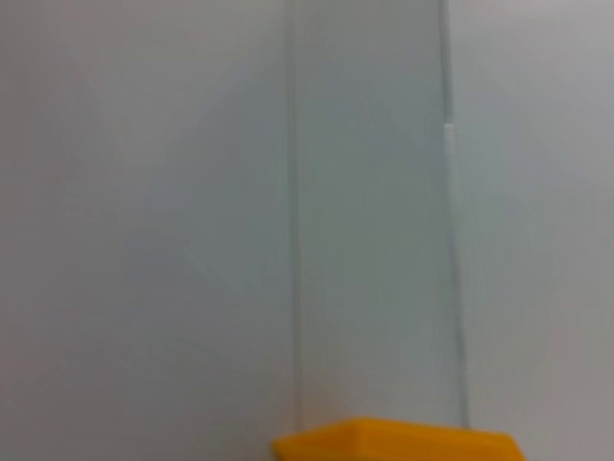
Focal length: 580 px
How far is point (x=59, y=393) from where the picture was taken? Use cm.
41.6 cm
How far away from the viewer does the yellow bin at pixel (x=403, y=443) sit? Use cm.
61.6 cm
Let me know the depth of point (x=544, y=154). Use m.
0.862 m
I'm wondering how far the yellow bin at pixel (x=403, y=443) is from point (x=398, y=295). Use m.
0.230 m
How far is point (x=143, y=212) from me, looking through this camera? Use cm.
48.6 cm
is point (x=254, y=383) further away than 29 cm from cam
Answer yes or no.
yes
